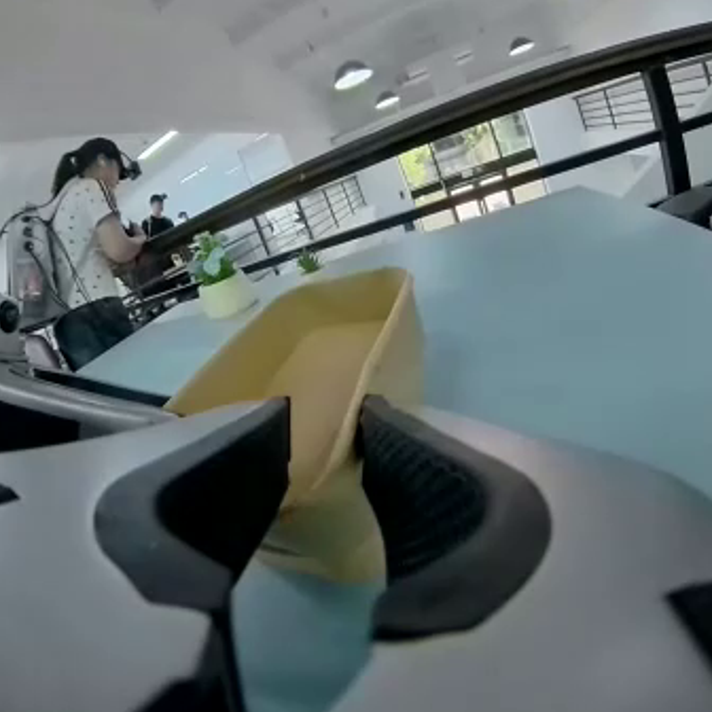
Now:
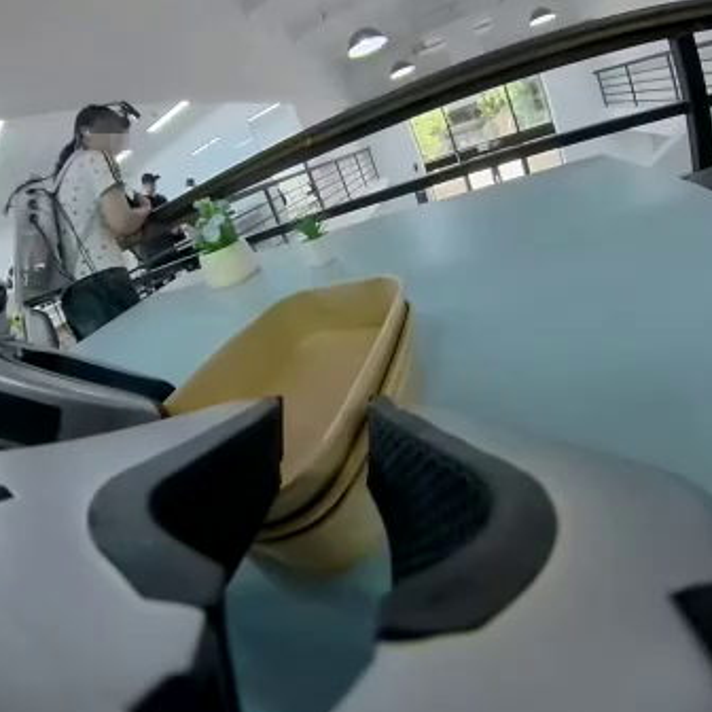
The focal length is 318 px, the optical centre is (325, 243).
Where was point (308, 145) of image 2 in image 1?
[302, 179]
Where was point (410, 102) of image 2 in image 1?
[402, 138]
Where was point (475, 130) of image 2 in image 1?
[459, 157]
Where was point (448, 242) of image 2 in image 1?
[439, 268]
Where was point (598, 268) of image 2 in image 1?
[577, 291]
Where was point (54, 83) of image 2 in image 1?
[46, 109]
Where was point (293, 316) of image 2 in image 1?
moved
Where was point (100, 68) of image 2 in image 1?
[93, 96]
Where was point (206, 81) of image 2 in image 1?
[195, 110]
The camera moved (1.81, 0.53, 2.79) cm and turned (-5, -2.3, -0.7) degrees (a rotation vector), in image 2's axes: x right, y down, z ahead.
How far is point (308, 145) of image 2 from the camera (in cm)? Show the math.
In image 1: (302, 179)
Lens distortion: small
With the camera's turn undone = (302, 179) rotated by (5, 2.3, 0.7) degrees = (315, 149)
Disparity in x = 315 - 308 = 7 px, too small to triangulate
Depth ~ 82.9 cm
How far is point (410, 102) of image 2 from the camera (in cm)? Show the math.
In image 1: (402, 138)
Lens distortion: too large to triangulate
Depth ~ 69.7 cm
